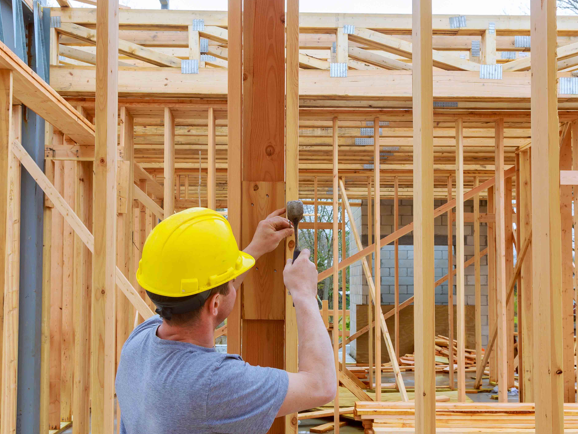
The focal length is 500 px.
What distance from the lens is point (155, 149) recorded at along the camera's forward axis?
7822 mm

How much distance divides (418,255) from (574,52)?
4.57m

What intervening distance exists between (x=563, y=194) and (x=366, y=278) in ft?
13.0

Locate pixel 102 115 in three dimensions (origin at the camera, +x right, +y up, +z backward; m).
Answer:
(-0.57, 0.31, -1.55)

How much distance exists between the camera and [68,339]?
539cm

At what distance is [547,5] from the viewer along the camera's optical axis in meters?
1.38

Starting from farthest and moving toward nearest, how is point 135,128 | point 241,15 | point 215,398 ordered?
point 135,128 > point 241,15 > point 215,398

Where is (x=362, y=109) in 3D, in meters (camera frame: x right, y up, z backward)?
(0.83, 1.21, -5.70)

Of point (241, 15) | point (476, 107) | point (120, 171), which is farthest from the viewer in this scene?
point (476, 107)

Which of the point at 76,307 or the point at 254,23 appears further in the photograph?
the point at 76,307

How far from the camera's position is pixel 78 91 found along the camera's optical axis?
16.2ft

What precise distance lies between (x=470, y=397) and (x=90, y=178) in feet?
18.9

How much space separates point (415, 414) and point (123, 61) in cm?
548

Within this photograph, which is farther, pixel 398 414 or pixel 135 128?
pixel 135 128

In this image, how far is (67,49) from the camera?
5.16m

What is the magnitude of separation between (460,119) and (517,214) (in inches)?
78.6

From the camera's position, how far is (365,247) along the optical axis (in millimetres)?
12399

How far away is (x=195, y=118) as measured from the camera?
5785 mm

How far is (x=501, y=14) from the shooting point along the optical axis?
15.9ft

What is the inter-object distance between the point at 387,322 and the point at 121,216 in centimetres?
760

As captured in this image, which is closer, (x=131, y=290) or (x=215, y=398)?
(x=215, y=398)

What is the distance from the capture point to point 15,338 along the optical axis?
4.39m

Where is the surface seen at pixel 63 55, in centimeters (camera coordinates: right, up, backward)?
(-228, 162, -516)
